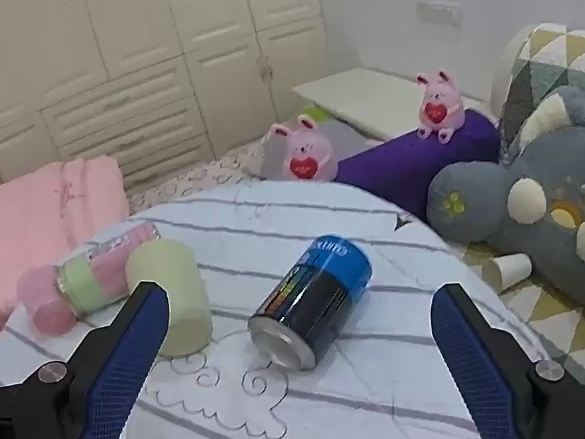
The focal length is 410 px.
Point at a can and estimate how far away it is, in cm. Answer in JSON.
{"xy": [299, 319], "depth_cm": 29.8}
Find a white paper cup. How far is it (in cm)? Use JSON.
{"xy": [503, 271], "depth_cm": 71.7}
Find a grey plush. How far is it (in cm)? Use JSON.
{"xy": [584, 166], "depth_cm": 61.4}
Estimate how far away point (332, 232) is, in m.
0.471
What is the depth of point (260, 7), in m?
2.018
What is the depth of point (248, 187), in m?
0.611
